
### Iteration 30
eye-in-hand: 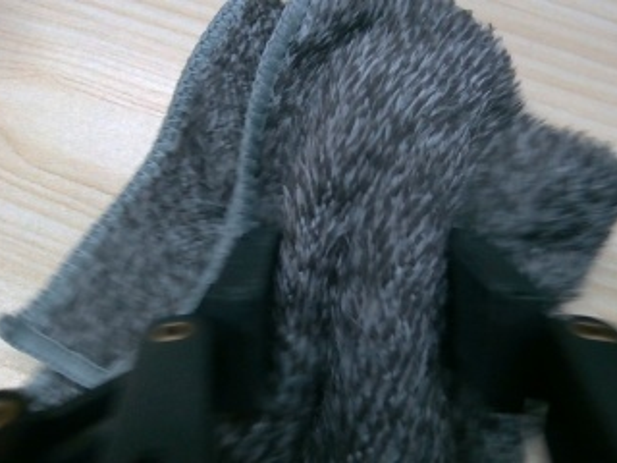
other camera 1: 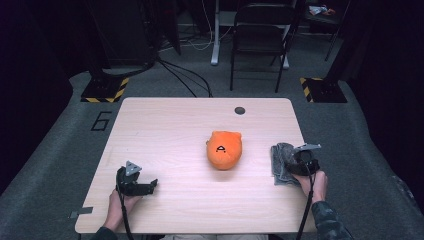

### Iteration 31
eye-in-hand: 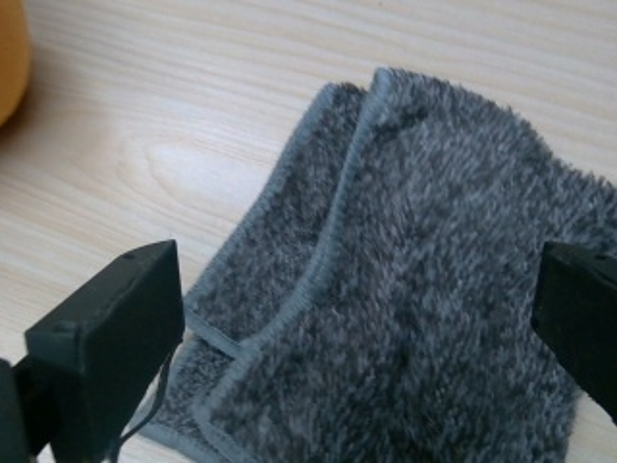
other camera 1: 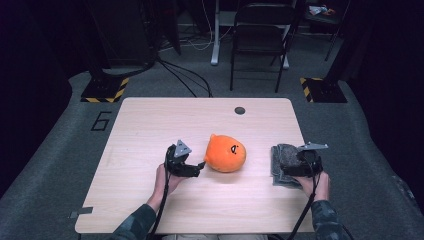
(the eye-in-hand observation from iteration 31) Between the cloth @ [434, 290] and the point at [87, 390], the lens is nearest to the point at [87, 390].
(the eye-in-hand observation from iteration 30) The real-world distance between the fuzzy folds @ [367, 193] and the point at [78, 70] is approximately 4 in.
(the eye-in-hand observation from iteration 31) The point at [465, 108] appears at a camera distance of 7 in.
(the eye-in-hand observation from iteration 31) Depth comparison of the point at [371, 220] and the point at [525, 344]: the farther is the point at [371, 220].
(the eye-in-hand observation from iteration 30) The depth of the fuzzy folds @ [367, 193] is 4 in.
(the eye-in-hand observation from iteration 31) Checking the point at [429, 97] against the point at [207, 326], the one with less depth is the point at [207, 326].
